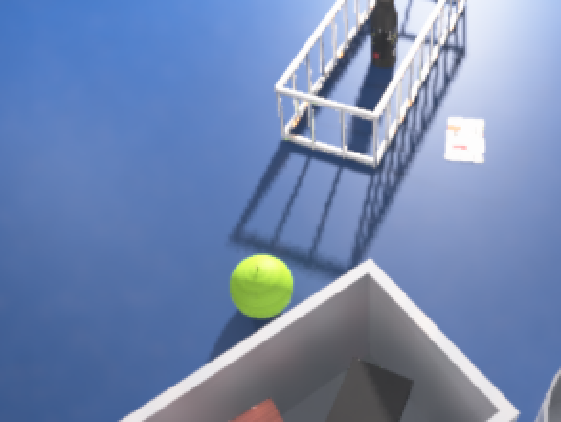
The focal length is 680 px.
Tell me how far into the scene the card @ (466, 140) sits, measured from the camera. (in mm) Just the number. 964
The bottle @ (383, 29) and the spot at (378, 409): which of them is farther from the lens? bottle @ (383, 29)
Which one's nearer, the spot at (540, 20) or the spot at (244, 388)? spot at (244, 388)
